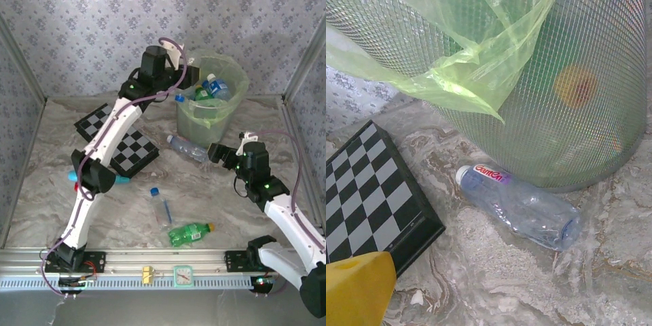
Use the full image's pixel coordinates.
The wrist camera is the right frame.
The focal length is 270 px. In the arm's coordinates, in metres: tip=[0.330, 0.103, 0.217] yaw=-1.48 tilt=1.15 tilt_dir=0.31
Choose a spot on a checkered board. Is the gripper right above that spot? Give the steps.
Checkered board: pixel (366, 197)
Going straight down, the gripper lands at: (622, 323)
Gap right in the image ≈ -0.356 m
Gap up in the image ≈ 0.196 m
Image right, in the arm's axes = (cos(yaw), sin(yaw)) = (cos(-1.48), sin(-1.48)) = (0.091, -0.996)
Image up, in the arm's axes = (-sin(yaw), cos(yaw)) = (0.996, 0.091)
Move = gap right × image right + gap up × image up = -0.356 × (0.091, -0.996) + 0.196 × (0.996, 0.091) = (0.163, 0.372) m
New position = tip + move = (0.330, 0.103) + (0.163, 0.372) = (0.493, 0.475) m
Distance to move = √(0.163² + 0.372²) = 0.406 m
Lined up (within 0.02 m)? 0.406 ≥ 0.02, so no
